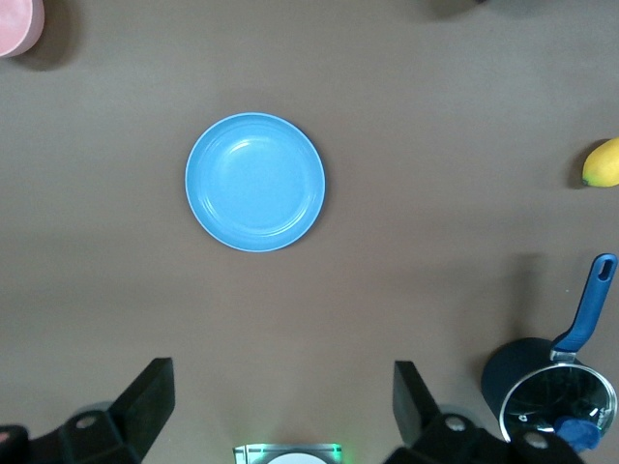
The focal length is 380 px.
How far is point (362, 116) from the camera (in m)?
0.532
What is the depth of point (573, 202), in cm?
56.2
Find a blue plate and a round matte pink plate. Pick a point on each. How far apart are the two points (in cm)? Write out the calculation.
Blue plate: at (254, 174), depth ≈ 54.6 cm
Round matte pink plate: at (22, 16), depth ≈ 49.3 cm
Difference in the image plane ≈ 36.0 cm
Depth difference = 54.6 - 49.3 = 5.3 cm
Straight-line distance = √(difference in the image plane² + depth difference²) = √(36.0² + 5.3²) = 36.4 cm
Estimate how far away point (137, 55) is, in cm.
51.2
